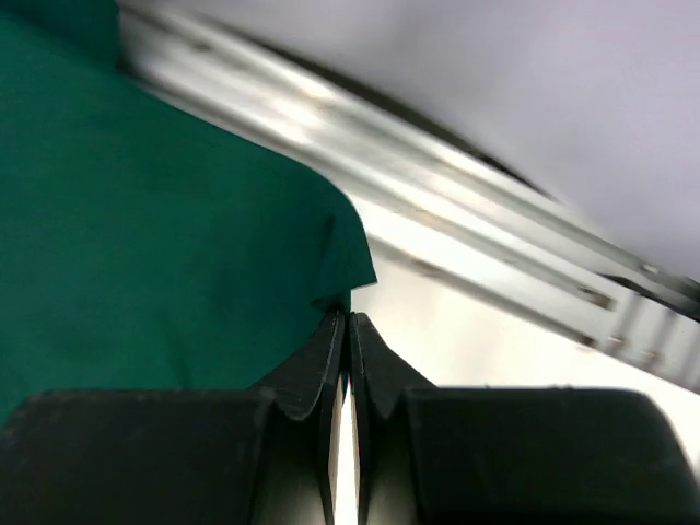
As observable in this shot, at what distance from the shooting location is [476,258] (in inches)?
10.48

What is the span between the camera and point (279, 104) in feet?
0.875

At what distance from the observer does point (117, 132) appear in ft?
0.741

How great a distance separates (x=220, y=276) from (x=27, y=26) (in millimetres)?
159

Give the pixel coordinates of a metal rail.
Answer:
(438, 186)

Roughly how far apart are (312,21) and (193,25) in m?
0.070

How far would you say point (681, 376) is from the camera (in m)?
0.294

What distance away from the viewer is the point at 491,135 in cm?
26.3

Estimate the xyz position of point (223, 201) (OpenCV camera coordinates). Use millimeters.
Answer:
(-67, -32, 234)

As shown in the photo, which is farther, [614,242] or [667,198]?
[614,242]

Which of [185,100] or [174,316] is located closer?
[174,316]

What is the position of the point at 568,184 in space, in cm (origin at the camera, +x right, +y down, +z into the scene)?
(14.0, -4.9, 27.1)

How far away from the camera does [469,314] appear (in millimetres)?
262

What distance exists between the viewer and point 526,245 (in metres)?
0.273

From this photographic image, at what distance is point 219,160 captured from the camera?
9.32 inches

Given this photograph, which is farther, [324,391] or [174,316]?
[174,316]

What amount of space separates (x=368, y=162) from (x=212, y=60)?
0.370 ft

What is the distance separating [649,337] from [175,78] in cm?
35.1
